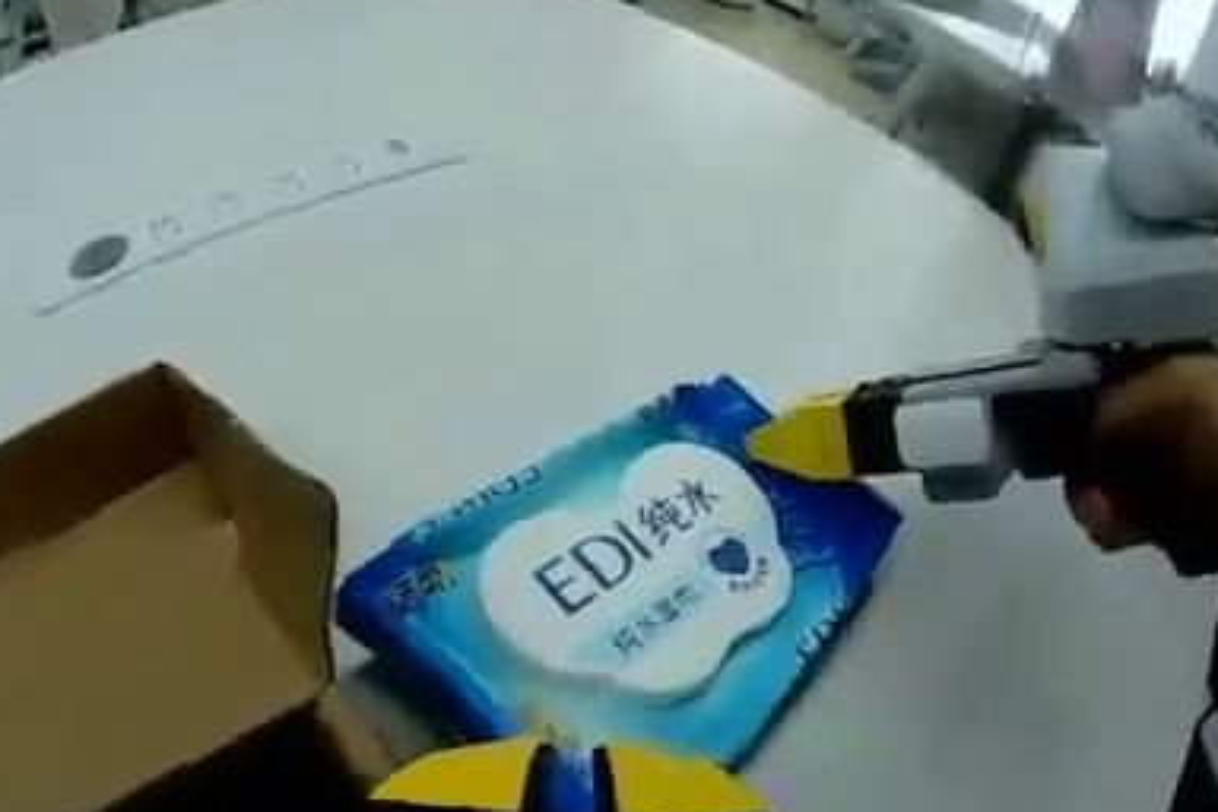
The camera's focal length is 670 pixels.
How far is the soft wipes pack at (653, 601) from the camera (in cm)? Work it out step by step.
Real size ≈ 11.2 cm
Edge pixels: (500, 478), (782, 705)
Apparent size = sqrt((782 - 500)^2 + (705 - 478)^2) = 362 px
Distance from the camera = focal length * real size / apparent size = 670 * 11.2 / 362 = 20.7 cm
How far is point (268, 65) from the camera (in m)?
0.51
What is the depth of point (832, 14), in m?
3.52
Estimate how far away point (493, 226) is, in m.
0.37
